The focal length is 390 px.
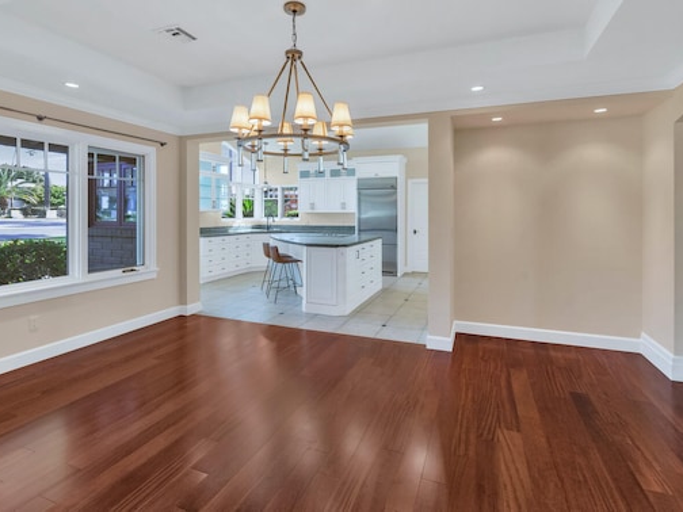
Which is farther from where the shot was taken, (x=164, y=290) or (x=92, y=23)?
(x=164, y=290)

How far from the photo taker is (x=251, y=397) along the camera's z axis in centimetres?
286

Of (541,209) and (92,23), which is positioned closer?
(92,23)

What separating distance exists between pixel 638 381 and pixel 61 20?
5.12m

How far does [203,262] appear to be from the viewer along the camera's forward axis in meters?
7.54

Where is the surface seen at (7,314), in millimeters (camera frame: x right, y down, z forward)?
(-2811, 495, 3220)

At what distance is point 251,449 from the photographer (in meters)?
2.21

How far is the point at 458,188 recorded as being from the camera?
4.39 meters

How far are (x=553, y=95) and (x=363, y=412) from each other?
118 inches

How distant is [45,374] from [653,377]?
500cm

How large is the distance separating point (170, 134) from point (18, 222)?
2.03 m

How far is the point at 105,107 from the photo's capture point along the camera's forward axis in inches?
153

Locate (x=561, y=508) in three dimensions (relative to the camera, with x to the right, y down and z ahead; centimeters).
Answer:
(98, 113, 180)

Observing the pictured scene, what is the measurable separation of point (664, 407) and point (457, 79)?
111 inches

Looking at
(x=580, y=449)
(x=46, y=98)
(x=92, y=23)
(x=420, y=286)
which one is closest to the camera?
(x=580, y=449)

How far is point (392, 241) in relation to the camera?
8.39 meters

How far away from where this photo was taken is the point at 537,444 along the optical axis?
2311 mm

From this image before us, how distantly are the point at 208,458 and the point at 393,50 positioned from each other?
3.22 metres

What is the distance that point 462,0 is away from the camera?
253 cm

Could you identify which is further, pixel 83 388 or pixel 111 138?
pixel 111 138

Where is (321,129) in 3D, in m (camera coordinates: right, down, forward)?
(-0.15, -0.94, 2.92)

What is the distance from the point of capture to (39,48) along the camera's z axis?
278 cm

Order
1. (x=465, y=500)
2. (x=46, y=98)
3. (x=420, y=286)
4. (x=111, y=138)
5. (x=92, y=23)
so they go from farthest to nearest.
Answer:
(x=420, y=286) → (x=111, y=138) → (x=46, y=98) → (x=92, y=23) → (x=465, y=500)
